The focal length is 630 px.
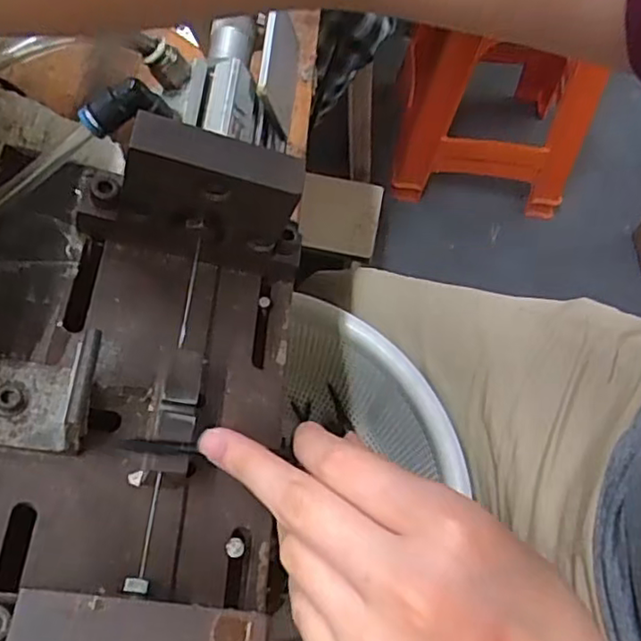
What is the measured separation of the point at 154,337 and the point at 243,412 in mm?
53

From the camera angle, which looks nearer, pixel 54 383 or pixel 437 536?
pixel 437 536

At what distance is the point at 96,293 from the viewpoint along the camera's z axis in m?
0.288

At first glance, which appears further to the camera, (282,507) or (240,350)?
(240,350)

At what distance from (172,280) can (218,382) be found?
0.055 meters

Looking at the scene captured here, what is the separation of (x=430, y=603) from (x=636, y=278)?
130.9 centimetres

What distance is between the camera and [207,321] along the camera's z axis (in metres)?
0.300

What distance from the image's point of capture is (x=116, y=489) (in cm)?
25.6

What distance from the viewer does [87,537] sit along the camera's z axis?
245 millimetres

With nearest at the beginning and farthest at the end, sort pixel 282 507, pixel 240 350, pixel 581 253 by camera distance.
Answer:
pixel 282 507 < pixel 240 350 < pixel 581 253

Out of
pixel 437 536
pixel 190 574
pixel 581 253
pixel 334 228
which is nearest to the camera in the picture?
pixel 437 536

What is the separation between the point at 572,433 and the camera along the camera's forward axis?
0.445 m

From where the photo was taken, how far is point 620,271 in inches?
51.76

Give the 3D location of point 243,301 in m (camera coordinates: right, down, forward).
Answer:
(-0.038, -0.009, 0.313)

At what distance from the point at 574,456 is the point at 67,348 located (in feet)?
1.111

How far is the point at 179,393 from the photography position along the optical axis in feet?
0.820

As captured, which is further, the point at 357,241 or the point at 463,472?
the point at 357,241

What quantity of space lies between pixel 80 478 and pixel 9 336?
0.222 ft

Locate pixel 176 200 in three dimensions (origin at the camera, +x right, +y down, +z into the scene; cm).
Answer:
(-6.1, -5.1, 27.0)

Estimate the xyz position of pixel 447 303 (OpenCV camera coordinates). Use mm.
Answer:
(111, -14, 553)

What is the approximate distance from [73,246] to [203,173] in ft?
0.266

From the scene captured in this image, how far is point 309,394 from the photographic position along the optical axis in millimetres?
620

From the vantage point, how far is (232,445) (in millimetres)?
226
